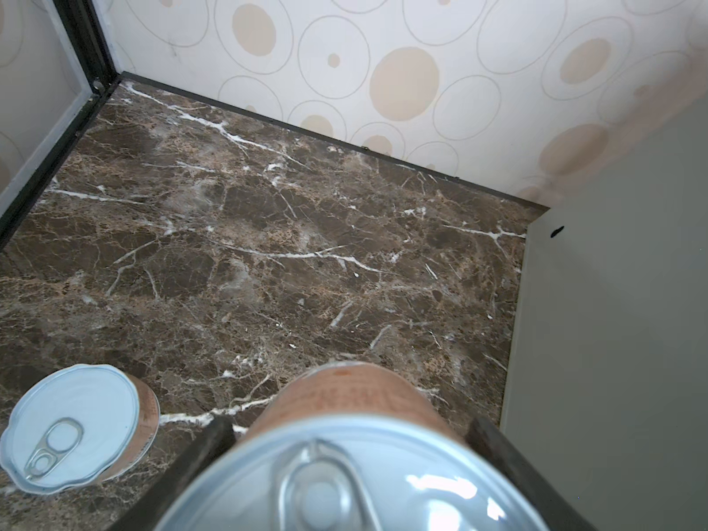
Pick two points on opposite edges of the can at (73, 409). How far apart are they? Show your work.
Real size ≈ 7.6 cm
Opposite edges: (64, 369), (90, 483)
Size in pixels = √((90 - 64)² + (483 - 369)²) = 117 px
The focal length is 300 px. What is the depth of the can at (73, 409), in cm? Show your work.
Depth = focal length · real size / size in pixels = 300 · 7.6 / 117 = 19.5 cm
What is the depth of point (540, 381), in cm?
34.3
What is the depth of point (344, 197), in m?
0.447
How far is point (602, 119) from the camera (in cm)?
48.4
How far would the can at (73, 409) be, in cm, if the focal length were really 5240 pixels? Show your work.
Depth = focal length · real size / size in pixels = 5240 · 7.6 / 117 = 340.4 cm
